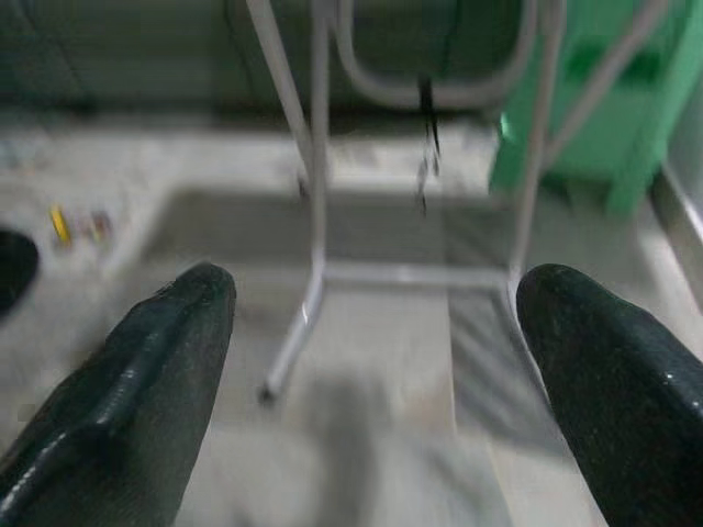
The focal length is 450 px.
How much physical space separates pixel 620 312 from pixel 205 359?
7.1cm

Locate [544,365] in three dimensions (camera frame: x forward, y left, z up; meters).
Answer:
(0.091, -0.040, -0.022)

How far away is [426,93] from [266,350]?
20.91 inches

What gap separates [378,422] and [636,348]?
0.736 meters

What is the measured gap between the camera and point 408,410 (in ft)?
2.498

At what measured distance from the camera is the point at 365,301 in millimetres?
896

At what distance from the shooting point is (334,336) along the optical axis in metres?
0.852

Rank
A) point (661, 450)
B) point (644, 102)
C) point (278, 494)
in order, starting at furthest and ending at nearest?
point (644, 102) → point (278, 494) → point (661, 450)

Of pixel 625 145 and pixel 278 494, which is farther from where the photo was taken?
pixel 625 145

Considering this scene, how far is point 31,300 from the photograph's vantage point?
3.098 ft

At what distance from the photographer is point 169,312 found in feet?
0.239

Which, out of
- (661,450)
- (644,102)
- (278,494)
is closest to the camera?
(661,450)

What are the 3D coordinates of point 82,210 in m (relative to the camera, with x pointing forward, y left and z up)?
(1.117, 0.671, 0.118)

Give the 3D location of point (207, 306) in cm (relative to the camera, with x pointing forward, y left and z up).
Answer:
(8.0, 2.6, -0.9)

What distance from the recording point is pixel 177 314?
0.237 feet

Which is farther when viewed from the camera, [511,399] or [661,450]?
[511,399]

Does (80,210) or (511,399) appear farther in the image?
(80,210)

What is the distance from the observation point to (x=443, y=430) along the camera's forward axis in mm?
737

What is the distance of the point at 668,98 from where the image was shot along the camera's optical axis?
34.25 inches

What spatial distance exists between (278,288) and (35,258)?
1.787ft

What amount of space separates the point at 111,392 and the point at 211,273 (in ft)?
0.118

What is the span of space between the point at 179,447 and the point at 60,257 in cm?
113.9

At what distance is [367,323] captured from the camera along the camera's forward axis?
2.837ft
